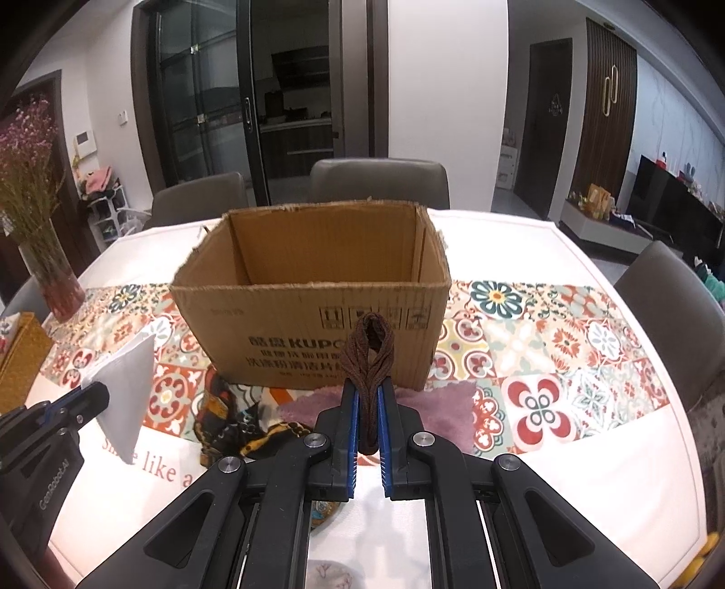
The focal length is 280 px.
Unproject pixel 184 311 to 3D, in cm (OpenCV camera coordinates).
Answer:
(-16.2, -0.1, 21.0)

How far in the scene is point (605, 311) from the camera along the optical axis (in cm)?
38.3

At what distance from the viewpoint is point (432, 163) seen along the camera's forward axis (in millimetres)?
657

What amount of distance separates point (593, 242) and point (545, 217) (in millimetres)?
755

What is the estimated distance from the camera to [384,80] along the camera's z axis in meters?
0.995

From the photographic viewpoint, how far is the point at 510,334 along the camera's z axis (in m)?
0.356

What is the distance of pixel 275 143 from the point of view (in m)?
2.926

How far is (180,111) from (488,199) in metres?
1.983

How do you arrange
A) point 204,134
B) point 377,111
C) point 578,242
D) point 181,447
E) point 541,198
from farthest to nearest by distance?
point 541,198 > point 578,242 > point 204,134 > point 377,111 > point 181,447

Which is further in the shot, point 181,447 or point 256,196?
point 256,196

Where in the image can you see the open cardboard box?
[313, 313]

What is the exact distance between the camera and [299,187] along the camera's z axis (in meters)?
2.925

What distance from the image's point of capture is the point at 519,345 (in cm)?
34.0

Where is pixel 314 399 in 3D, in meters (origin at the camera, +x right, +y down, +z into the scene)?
(-0.054, 0.091, 0.276)

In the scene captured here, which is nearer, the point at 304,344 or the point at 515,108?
the point at 304,344

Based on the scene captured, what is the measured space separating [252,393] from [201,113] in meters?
1.765

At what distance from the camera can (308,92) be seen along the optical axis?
2.725 metres

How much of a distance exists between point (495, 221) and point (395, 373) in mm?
552
